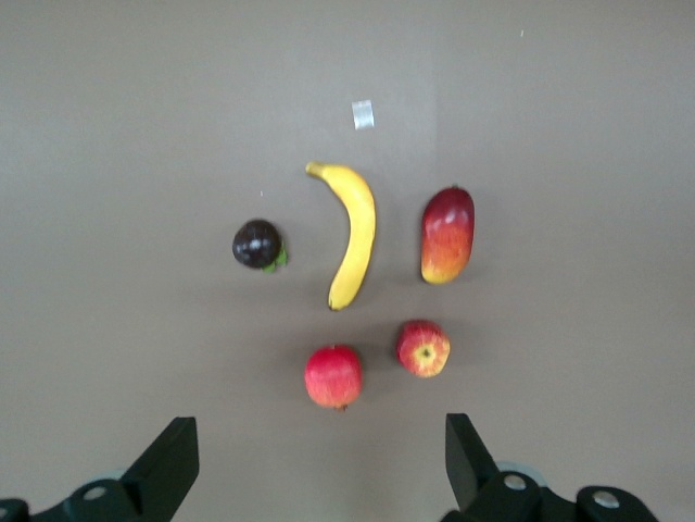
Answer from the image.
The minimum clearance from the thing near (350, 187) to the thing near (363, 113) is 0.051 metres.
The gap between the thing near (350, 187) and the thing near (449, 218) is 0.058 metres.
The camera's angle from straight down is 10°.
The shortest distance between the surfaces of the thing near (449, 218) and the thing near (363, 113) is 0.115 metres.
